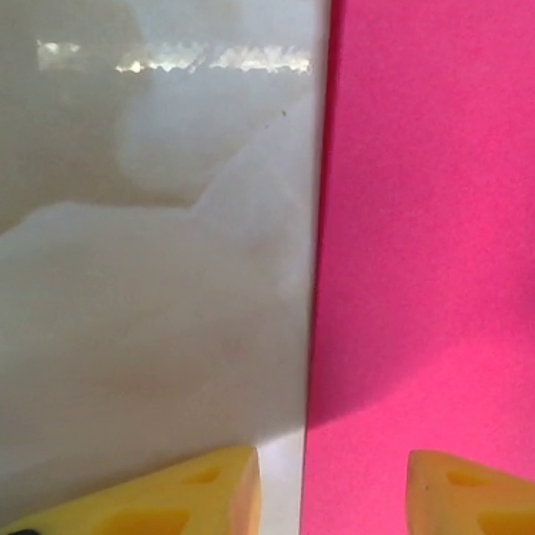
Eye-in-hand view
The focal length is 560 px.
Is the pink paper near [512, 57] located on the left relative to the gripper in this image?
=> nope
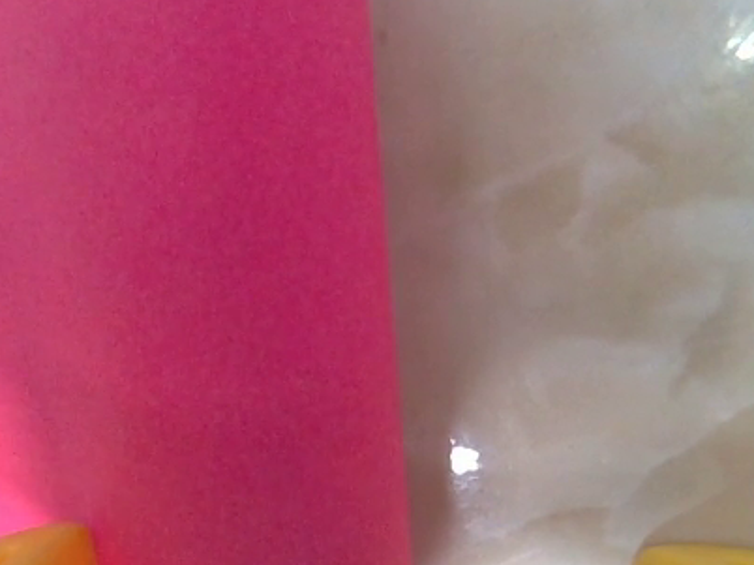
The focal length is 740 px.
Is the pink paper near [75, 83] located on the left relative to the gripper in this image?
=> yep
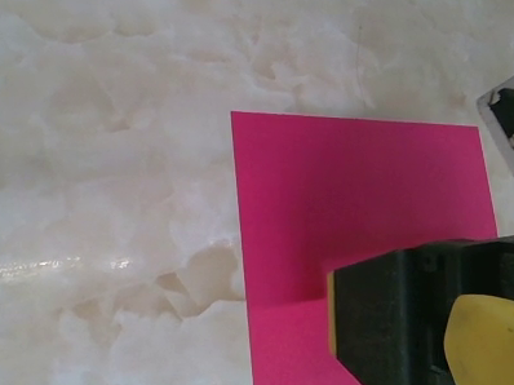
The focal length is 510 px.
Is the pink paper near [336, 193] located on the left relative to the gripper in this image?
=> nope
